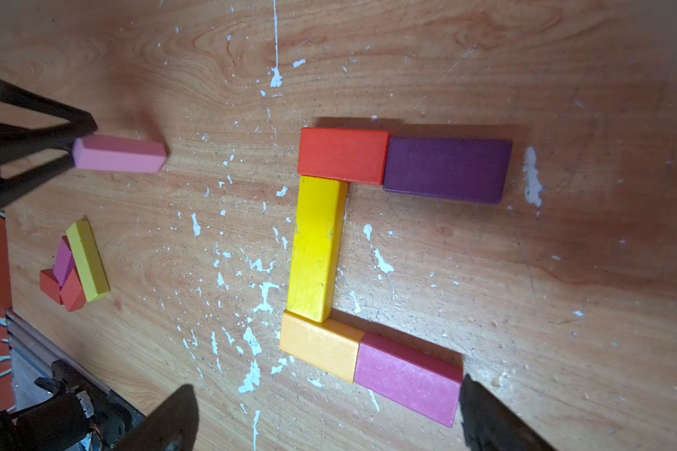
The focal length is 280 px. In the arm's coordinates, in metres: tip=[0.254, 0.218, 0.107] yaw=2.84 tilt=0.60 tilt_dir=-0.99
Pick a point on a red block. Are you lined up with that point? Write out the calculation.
Red block: pixel (338, 155)
Going straight down, the gripper lands at: (399, 312)
Offset right in the picture ~ -0.035 m
Offset up in the picture ~ 0.093 m
Picture right, in the arm's axes = (cos(yaw), sin(yaw)) = (cos(2.84), sin(2.84)) = (-0.955, 0.297)
Picture up, in the arm's axes = (-sin(yaw), cos(yaw)) = (-0.297, -0.955)
Move = offset right * picture right + offset up * picture up = -0.035 * (-0.955, 0.297) + 0.093 * (-0.297, -0.955) = (0.006, -0.099) m
New position = tip + move = (0.254, 0.218) + (0.006, -0.099) = (0.260, 0.119) m
Distance to move = sqrt(0.006**2 + (-0.099)**2) = 0.099 m
Lined up (within 0.02 m)? 0.099 >= 0.02, so no
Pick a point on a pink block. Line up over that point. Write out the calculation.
Pink block: pixel (399, 372)
Going straight down, the gripper lands at: (399, 312)
Offset right in the picture ~ 0.005 m
Offset up in the picture ~ -0.029 m
Picture right, in the arm's axes = (cos(yaw), sin(yaw)) = (cos(2.84), sin(2.84)) = (-0.955, 0.297)
Picture up, in the arm's axes = (-sin(yaw), cos(yaw)) = (-0.297, -0.955)
Move = offset right * picture right + offset up * picture up = 0.005 * (-0.955, 0.297) + (-0.029) * (-0.297, -0.955) = (0.004, 0.029) m
New position = tip + move = (0.254, 0.218) + (0.004, 0.029) = (0.258, 0.247) m
Distance to move = sqrt(0.004**2 + 0.029**2) = 0.029 m
Already lined up (within 0.02 m)? 0.029 >= 0.02, so no
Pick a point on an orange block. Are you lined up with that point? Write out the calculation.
Orange block: pixel (72, 293)
Going straight down, the gripper lands at: (399, 312)
Offset right in the picture ~ -0.413 m
Offset up in the picture ~ -0.039 m, after correcting for the viewing angle (in raw pixels, the point is above the landing spot)
Picture right, in the arm's axes = (cos(yaw), sin(yaw)) = (cos(2.84), sin(2.84)) = (-0.955, 0.297)
Picture up, in the arm's axes = (-sin(yaw), cos(yaw)) = (-0.297, -0.955)
Move = offset right * picture right + offset up * picture up = -0.413 * (-0.955, 0.297) + (-0.039) * (-0.297, -0.955) = (0.406, -0.085) m
New position = tip + move = (0.254, 0.218) + (0.406, -0.085) = (0.660, 0.133) m
Distance to move = sqrt(0.406**2 + (-0.085)**2) = 0.415 m
Lined up (within 0.02 m)? 0.415 >= 0.02, so no
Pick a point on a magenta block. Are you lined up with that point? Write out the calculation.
Magenta block: pixel (64, 261)
Going straight down, the gripper lands at: (399, 312)
Offset right in the picture ~ -0.426 m
Offset up in the picture ~ -0.001 m
Picture right, in the arm's axes = (cos(yaw), sin(yaw)) = (cos(2.84), sin(2.84)) = (-0.955, 0.297)
Picture up, in the arm's axes = (-sin(yaw), cos(yaw)) = (-0.297, -0.955)
Move = offset right * picture right + offset up * picture up = -0.426 * (-0.955, 0.297) + (-0.001) * (-0.297, -0.955) = (0.407, -0.126) m
New position = tip + move = (0.254, 0.218) + (0.407, -0.126) = (0.661, 0.092) m
Distance to move = sqrt(0.407**2 + (-0.126)**2) = 0.426 m
Lined up (within 0.02 m)? 0.426 >= 0.02, so no
